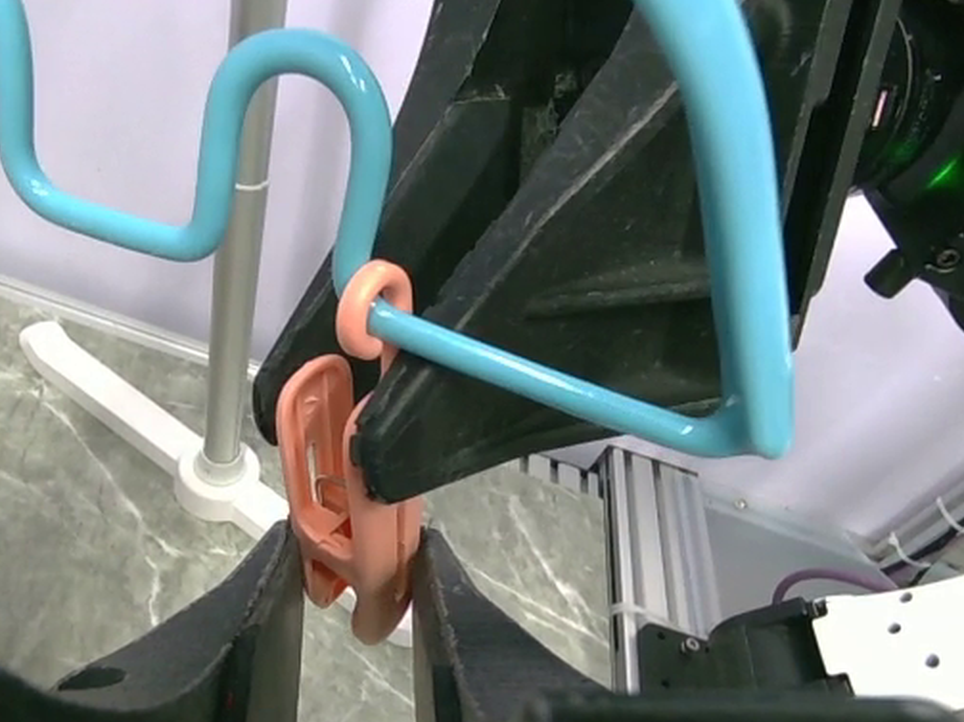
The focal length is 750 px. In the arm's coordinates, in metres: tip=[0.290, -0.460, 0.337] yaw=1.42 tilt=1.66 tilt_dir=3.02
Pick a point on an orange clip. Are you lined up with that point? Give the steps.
Orange clip: at (355, 539)
Going straight down, the gripper lands at: (364, 542)
Offset right in the image ~ -0.006 m
Offset up in the image ~ -0.014 m
Image right, in the arm's axes = (cos(yaw), sin(yaw)) = (cos(1.42), sin(1.42)) = (0.150, 0.989)
Image up, in the arm's axes = (-sin(yaw), cos(yaw)) = (-0.989, 0.150)
Move = offset right * image right + offset up * image up = -0.006 * (0.150, 0.989) + (-0.014) * (-0.989, 0.150) = (0.013, -0.008) m
New position = tip + move = (0.290, -0.460) + (0.013, -0.008) = (0.303, -0.468) m
Distance to move = sqrt(0.013**2 + (-0.008)**2) = 0.015 m
Lined up (within 0.02 m)? 0.015 < 0.02, so yes
